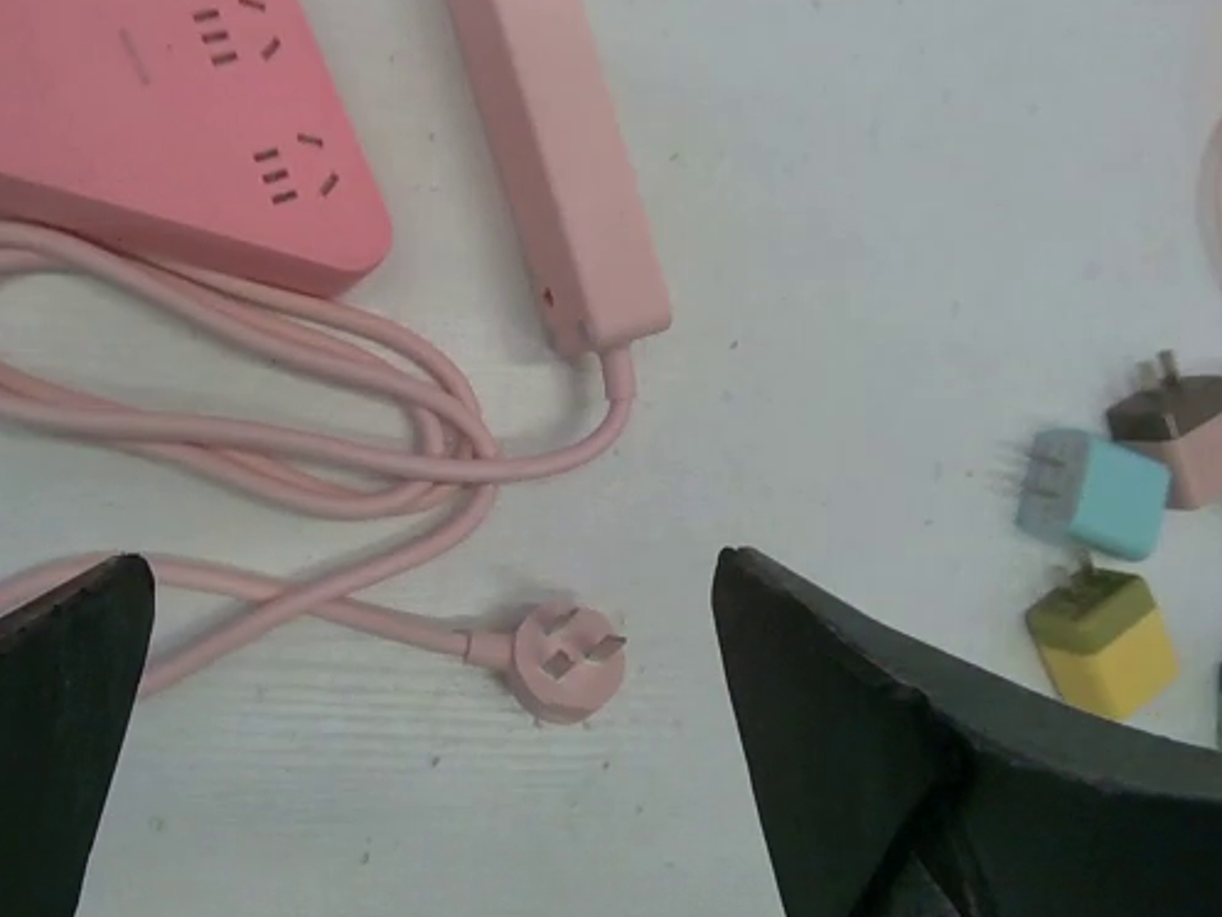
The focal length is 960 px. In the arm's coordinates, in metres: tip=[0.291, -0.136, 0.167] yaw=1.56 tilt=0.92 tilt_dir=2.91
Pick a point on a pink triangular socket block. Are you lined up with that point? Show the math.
Pink triangular socket block: at (119, 84)
Spot straight below the gripper: (321, 507)
Offset right in the picture ≈ -0.057 m
Offset up in the picture ≈ 0.113 m
Picture right, in the arm's axes = (cos(yaw), sin(yaw)) = (cos(1.56), sin(1.56)) = (0.011, 1.000)
Picture up, in the arm's axes = (-sin(yaw), cos(yaw)) = (-1.000, 0.011)
Move = offset right · picture right + offset up · picture up = -0.057 · (0.011, 1.000) + 0.113 · (-1.000, 0.011) = (-0.114, -0.056) m
Goal = tip + move = (0.291, -0.136) + (-0.114, -0.056) = (0.177, -0.192) m
Distance to move = √((-0.114)² + (-0.056)²) = 0.127 m
Lined up (within 0.02 m)? 0.127 ≥ 0.02, so no
